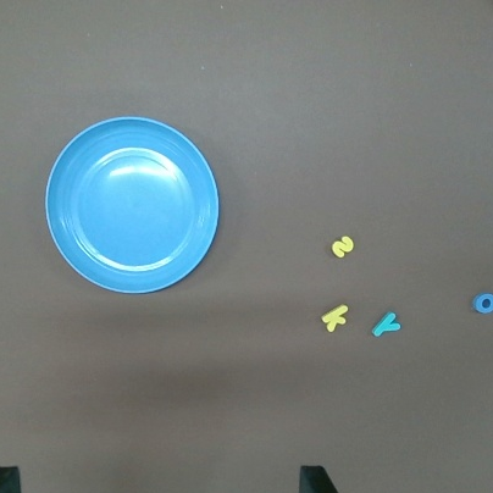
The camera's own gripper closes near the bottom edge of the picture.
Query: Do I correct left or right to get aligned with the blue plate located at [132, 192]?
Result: left
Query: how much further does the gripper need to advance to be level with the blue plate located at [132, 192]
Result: approx. 40 cm
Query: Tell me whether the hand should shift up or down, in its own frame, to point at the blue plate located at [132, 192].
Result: up
